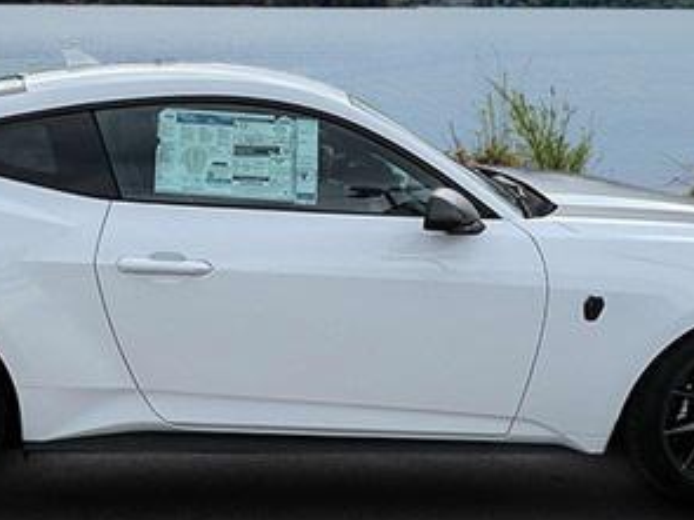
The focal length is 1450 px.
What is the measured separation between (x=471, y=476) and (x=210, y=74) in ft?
6.13

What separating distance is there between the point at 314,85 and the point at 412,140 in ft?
1.39

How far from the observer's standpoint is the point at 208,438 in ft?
15.7

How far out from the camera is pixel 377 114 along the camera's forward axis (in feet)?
16.7

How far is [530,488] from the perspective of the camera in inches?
217

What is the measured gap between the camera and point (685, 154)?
20208mm

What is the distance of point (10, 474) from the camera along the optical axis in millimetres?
5438

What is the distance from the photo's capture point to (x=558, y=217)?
16.7 feet

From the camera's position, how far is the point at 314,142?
16.0ft

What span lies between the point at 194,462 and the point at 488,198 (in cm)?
164

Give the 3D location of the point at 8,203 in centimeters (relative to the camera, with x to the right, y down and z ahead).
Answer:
(-111, -18, 469)

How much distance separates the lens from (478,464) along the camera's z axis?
5.81m

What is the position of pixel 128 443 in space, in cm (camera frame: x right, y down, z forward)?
(-72, 61, 476)

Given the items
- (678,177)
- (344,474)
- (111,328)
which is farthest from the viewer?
(678,177)

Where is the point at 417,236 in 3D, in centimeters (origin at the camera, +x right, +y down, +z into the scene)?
(23, -8, 480)

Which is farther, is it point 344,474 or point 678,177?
point 678,177

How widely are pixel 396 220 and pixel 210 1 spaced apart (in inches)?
886

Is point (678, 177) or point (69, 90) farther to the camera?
point (678, 177)

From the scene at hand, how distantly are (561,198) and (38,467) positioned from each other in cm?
224

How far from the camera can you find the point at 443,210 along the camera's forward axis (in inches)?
184

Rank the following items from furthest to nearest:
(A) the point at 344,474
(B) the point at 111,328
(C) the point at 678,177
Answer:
1. (C) the point at 678,177
2. (A) the point at 344,474
3. (B) the point at 111,328

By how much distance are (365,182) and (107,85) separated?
936 millimetres

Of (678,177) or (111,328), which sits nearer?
(111,328)
